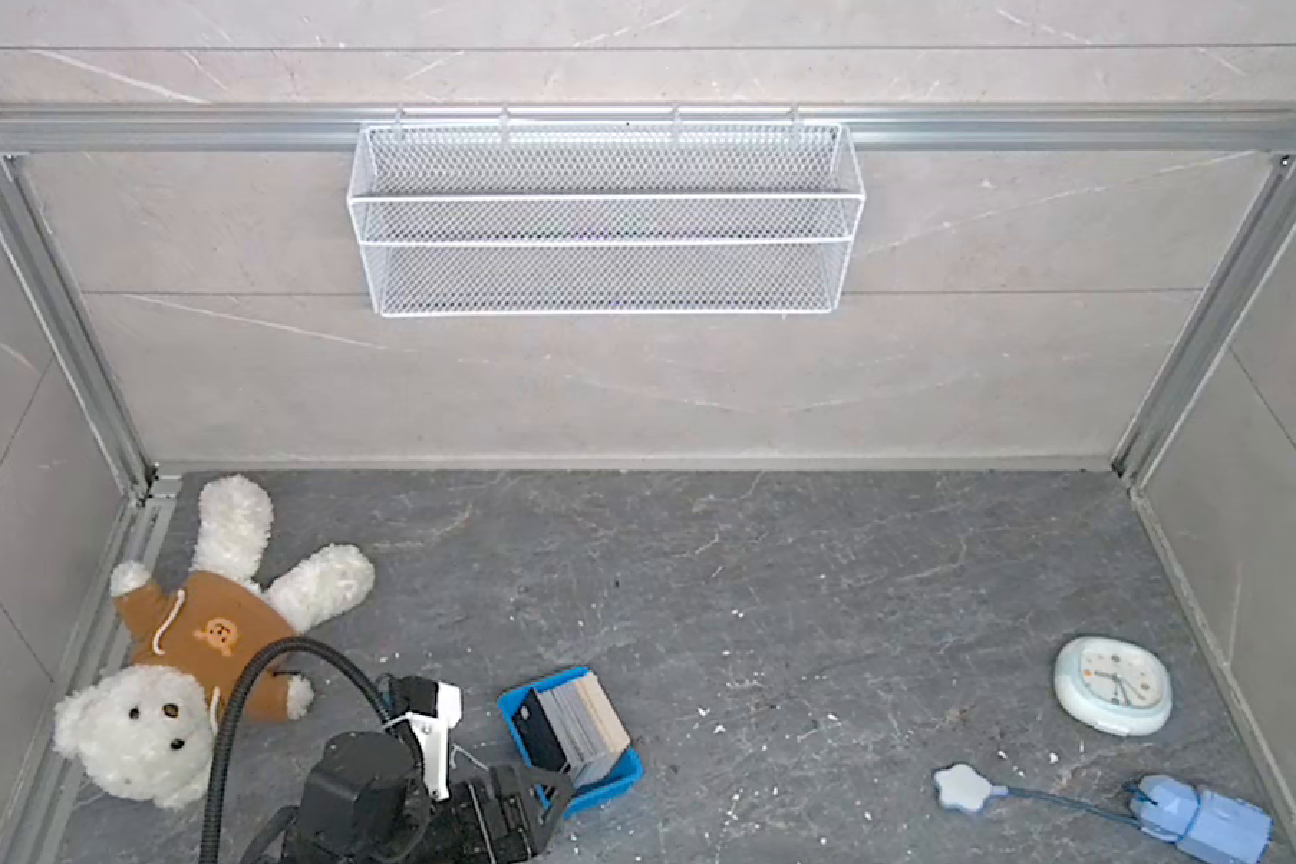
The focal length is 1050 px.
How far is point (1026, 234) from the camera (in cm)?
104.2
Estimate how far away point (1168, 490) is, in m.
1.242
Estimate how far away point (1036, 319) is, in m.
1.106
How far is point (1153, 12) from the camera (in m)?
0.878
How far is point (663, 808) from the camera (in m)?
0.957
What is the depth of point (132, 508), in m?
1.264
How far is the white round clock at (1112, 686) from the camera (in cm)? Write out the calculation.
True size ≈ 12.0 cm
Opposite edges: (1052, 686), (1173, 686)
Size in pixels = 1173 - 1052 = 121 px
Distance from the camera = focal length × true size / size in pixels = 1050 × 12.0 / 121 = 104.1 cm
